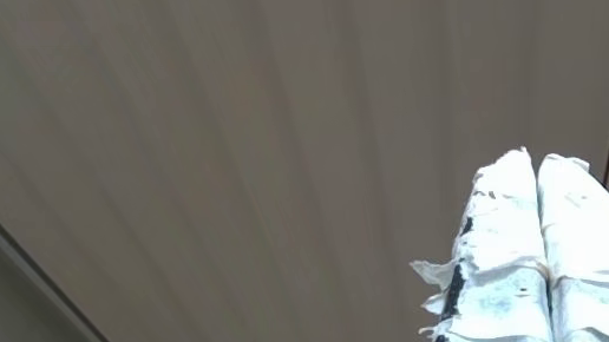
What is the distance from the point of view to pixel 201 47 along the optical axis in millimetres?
418

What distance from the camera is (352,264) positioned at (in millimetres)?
562

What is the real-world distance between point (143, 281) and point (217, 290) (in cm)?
5.6

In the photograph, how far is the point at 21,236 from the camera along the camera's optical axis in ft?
1.95

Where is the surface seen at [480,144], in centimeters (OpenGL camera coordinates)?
(10.3, 1.6, -43.7)

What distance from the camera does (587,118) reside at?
0.41m

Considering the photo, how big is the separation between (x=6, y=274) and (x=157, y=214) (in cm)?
19.8

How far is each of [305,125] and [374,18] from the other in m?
0.09

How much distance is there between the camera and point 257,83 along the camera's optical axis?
43.0 cm

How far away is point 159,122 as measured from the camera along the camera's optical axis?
18.49 inches

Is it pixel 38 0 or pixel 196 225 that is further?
pixel 196 225

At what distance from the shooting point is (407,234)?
52.1 centimetres

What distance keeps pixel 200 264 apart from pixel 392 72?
0.25 m

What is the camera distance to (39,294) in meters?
0.71

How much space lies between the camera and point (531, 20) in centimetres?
36.3

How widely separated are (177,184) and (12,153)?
3.88 inches

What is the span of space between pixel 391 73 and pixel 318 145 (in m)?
0.08

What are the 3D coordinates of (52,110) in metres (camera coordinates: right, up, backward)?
(-0.138, 0.033, -0.479)

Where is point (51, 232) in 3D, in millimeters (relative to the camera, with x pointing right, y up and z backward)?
(-172, -45, -587)
